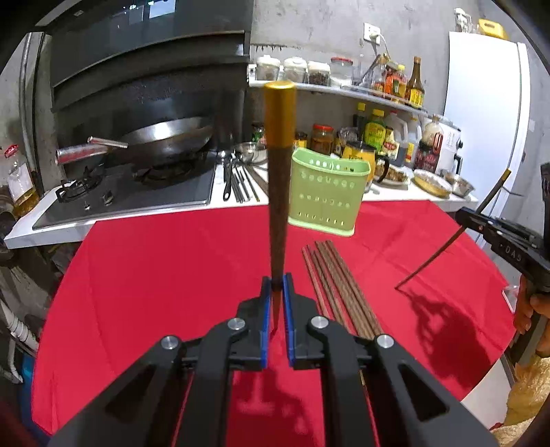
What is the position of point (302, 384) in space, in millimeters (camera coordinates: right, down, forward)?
(31, 168, 187)

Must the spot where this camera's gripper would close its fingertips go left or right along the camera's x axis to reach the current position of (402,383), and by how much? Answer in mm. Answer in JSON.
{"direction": "right", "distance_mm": 40}

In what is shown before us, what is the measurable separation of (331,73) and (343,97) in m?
0.151

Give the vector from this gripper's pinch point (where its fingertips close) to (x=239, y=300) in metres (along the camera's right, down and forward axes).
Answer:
(-0.047, 0.059, 0.144)

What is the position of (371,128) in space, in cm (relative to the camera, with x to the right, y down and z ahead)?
(42.1, -44.9, 77.1)

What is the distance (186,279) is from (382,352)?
294 millimetres

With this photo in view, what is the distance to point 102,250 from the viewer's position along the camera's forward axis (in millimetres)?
321

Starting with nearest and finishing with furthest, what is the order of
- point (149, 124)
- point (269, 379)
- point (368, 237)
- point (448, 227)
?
1. point (269, 379)
2. point (368, 237)
3. point (448, 227)
4. point (149, 124)

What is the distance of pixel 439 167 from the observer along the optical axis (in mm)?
734

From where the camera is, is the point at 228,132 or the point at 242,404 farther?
the point at 228,132

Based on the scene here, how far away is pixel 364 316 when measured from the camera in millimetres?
257

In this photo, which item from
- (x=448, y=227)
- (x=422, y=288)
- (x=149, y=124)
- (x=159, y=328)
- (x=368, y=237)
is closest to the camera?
(x=159, y=328)

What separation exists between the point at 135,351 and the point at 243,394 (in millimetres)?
145

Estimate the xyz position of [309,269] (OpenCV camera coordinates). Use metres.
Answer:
(0.054, 0.059, 0.326)

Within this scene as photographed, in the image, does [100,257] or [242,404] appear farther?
[100,257]

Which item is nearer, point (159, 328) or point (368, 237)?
point (159, 328)

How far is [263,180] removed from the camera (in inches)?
23.18

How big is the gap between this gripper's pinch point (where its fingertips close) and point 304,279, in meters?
0.190

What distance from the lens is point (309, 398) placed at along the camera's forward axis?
17.3cm

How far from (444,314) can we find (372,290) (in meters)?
0.144

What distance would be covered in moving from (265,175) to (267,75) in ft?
1.164

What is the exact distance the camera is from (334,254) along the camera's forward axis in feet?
1.163

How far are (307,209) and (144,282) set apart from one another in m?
0.314

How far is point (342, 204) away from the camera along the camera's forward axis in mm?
366

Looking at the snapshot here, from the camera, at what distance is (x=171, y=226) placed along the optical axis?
396 mm

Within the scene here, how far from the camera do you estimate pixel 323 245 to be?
0.372 metres

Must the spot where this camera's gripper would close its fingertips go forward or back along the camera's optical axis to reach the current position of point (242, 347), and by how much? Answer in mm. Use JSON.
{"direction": "back", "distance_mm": 62}
